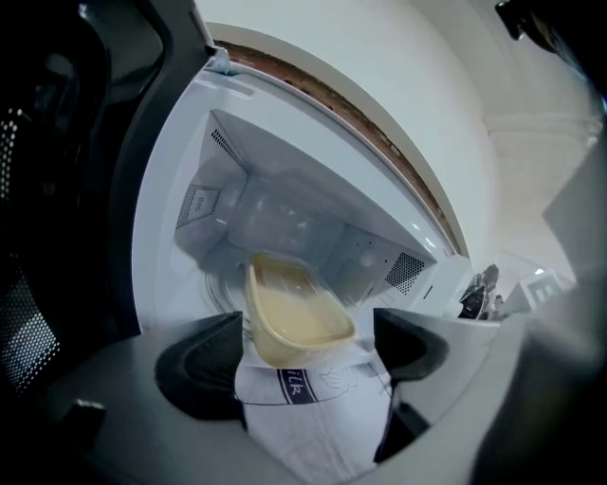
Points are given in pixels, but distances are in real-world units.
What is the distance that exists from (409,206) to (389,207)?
2.5cm

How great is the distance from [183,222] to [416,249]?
312mm

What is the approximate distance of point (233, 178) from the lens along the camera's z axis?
23.6cm

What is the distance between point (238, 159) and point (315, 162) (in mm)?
131

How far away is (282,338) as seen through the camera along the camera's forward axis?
0.096m

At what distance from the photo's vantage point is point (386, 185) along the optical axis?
0.097 meters

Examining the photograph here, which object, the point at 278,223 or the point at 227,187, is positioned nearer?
the point at 227,187

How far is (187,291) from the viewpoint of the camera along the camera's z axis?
140 mm

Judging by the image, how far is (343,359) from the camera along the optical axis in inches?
6.74

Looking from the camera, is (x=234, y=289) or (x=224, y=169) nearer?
(x=224, y=169)

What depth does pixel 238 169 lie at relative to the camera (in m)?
0.196

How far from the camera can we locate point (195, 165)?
7.7 cm

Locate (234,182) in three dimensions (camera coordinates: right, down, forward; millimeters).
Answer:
(-139, -118, 255)

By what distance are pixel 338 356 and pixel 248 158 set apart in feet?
0.972

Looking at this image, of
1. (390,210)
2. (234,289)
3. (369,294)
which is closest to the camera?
(390,210)

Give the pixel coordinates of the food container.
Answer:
(289, 317)

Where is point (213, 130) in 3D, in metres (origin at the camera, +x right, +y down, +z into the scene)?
(-0.061, -0.075, 0.072)

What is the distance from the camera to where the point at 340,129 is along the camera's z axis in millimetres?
76
